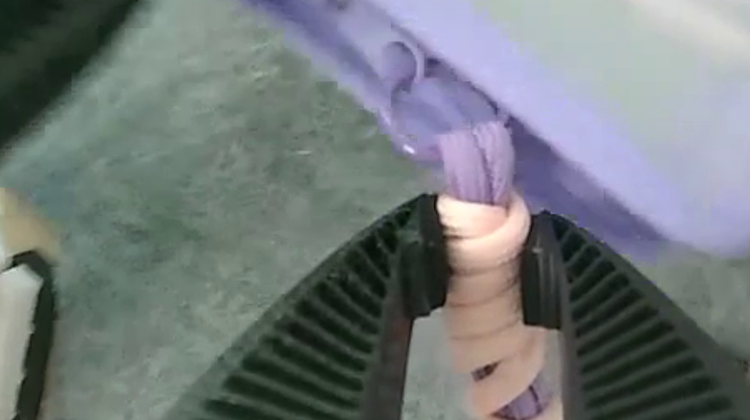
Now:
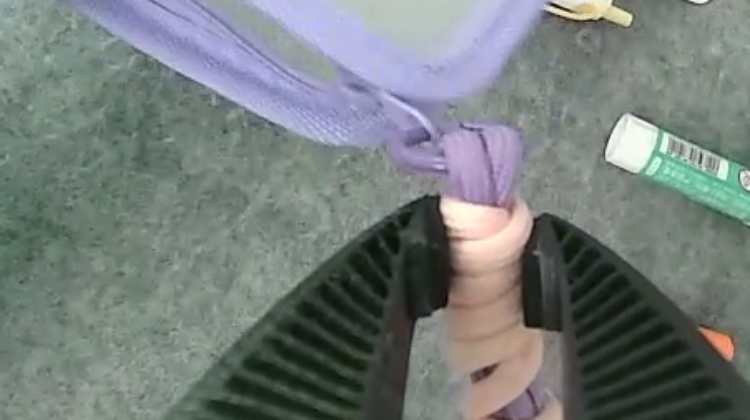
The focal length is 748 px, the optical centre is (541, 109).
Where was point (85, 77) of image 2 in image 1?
[227, 81]
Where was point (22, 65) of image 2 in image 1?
[169, 64]
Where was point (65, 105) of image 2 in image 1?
[206, 108]
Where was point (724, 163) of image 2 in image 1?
out of view
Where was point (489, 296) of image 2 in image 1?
moved
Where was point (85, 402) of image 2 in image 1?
hidden
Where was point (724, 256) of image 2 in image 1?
out of view
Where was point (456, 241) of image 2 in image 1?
moved
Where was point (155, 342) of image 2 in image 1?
hidden
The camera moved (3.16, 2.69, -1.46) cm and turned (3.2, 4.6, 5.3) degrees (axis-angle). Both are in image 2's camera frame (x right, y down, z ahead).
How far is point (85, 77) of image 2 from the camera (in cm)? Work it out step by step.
Same point in image 1: (227, 81)
Lens distortion: small
With the camera's turn undone = (227, 81) rotated by (-3.2, -4.6, -5.3) degrees = (154, 156)
Disparity in y = 156 − 77 = 79 px
Pixels from centre = 156 − 109 = 47 px
Depth = (focal length × move down − pixels from centre × move ahead) ÷ disparity = (748 × 2.69 − 47 × (-1.46)) ÷ 79 = (2012.12 − (-68.62)) ÷ 79 = 2080.74 ÷ 79 = 26.3 cm
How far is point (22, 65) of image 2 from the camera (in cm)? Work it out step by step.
Same point in image 1: (169, 64)
Lens distortion: small
With the camera's turn undone = (169, 64) rotated by (-3.2, -4.6, -5.3) degrees = (90, 144)
Disparity in y = 144 − 65 = 79 px
Pixels from centre = 144 − 109 = 35 px
Depth = (focal length × move down − pixels from centre × move ahead) ÷ disparity = (748 × 2.69 − 35 × (-1.46)) ÷ 79 = (2012.12 − (-51.1)) ÷ 79 = 2063.22 ÷ 79 = 26.1 cm
